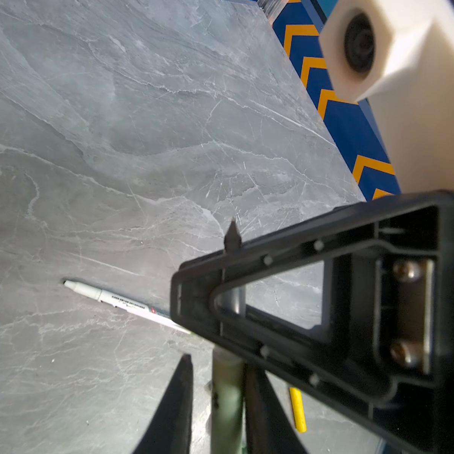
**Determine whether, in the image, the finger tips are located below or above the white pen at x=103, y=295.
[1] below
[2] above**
1

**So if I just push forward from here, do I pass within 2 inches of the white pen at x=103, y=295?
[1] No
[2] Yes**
1

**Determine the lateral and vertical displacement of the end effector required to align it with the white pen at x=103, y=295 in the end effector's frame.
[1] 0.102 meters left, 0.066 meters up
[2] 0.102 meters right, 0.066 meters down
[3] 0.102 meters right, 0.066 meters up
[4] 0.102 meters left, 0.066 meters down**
4

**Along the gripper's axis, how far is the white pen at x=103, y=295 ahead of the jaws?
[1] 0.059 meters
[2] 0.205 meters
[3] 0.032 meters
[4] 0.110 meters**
4

